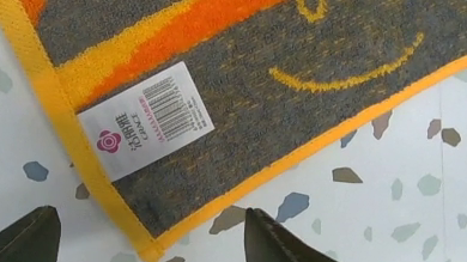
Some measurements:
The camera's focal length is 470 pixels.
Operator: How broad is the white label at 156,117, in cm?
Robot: The white label at 156,117: about 3.1 cm.
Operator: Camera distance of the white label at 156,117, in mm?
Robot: Approximately 185 mm.
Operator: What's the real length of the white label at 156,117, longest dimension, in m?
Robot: Around 0.046 m, longest side.
